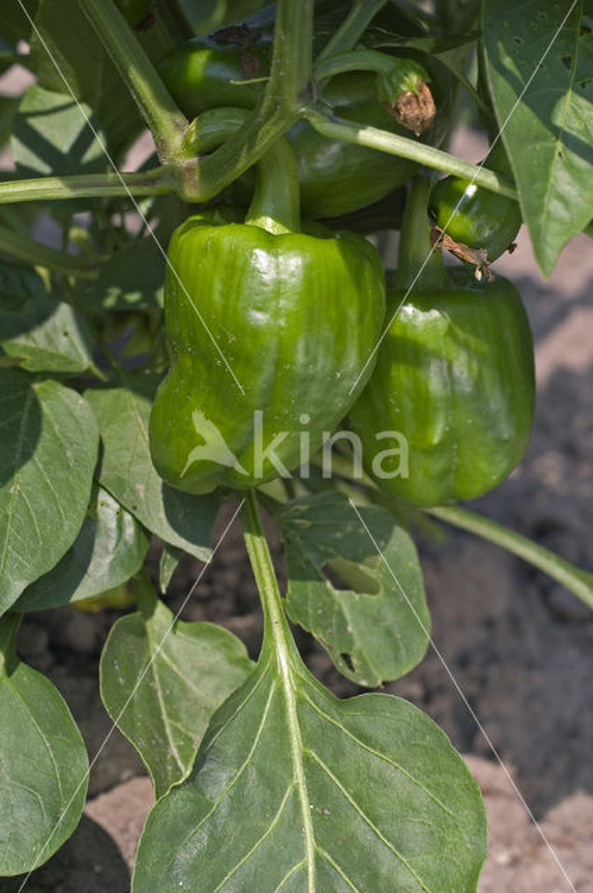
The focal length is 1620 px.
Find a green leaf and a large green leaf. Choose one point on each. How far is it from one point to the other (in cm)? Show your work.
Green leaf: at (168, 685), depth ≈ 61.7 cm
Large green leaf: at (317, 797), depth ≈ 56.8 cm
Gap across the image ≈ 6.5 cm
Depth gap = 61.7 − 56.8 = 4.9 cm
Total distance = √(gap across the image² + depth gap²) = √(6.5² + 4.9²) = 8.1 cm
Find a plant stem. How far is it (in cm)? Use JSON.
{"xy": [408, 151], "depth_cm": 51.2}
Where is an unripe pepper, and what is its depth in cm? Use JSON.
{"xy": [261, 339], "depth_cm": 54.7}
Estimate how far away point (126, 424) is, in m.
0.617
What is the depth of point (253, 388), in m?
0.559
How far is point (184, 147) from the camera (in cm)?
55.7
